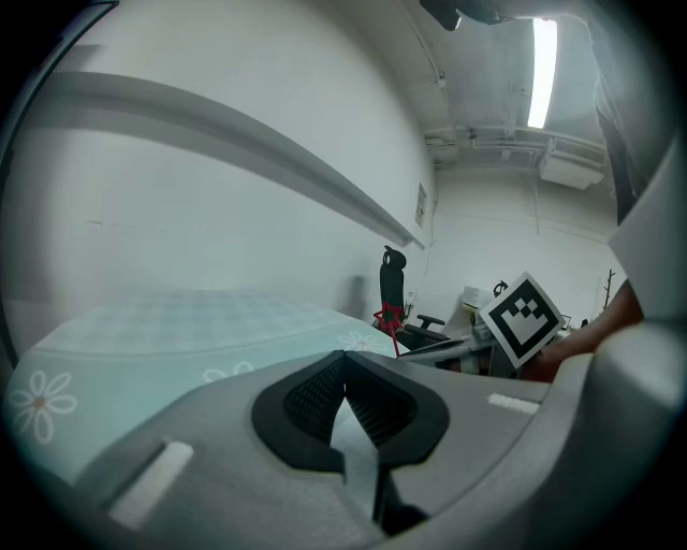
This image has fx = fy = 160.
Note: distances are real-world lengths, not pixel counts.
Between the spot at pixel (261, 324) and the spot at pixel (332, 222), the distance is 840 mm.
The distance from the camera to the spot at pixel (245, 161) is 594 mm.
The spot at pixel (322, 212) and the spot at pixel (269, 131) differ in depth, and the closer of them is the spot at pixel (269, 131).
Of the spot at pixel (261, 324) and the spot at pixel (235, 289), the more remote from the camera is the spot at pixel (235, 289).
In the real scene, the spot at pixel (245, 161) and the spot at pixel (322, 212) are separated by 543 mm, point to point.
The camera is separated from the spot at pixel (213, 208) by 556 mm.
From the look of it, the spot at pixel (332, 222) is 1106 mm from the camera.
